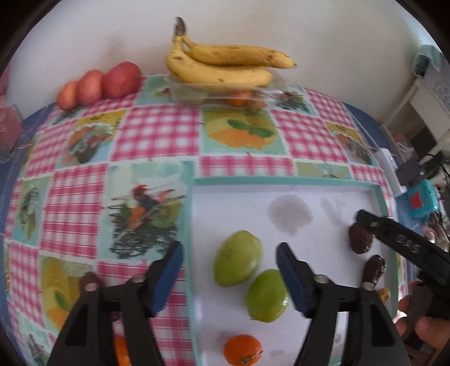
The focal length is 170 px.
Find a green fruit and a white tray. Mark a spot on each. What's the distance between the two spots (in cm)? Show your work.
Green fruit: pixel (238, 262), depth ≈ 13.2 cm
White tray: pixel (332, 194), depth ≈ 20.8 cm
Difference across the image ≈ 14.8 cm
Depth difference = 20.8 - 13.2 = 7.6 cm
Total distance = √(difference across the image² + depth difference²) = √(14.8² + 7.6²) = 16.6 cm
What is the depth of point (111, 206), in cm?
16.5
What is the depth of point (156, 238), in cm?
16.1
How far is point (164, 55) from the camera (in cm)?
25.1
